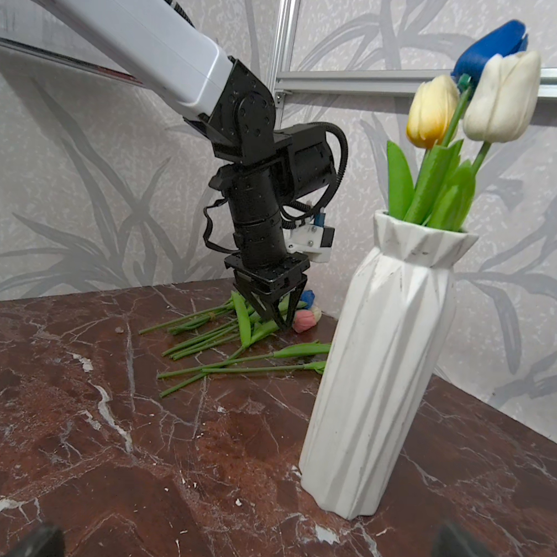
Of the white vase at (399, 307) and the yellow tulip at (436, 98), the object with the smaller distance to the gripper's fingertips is the white vase.
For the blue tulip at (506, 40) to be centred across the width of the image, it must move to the left.
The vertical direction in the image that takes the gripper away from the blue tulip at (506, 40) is down.
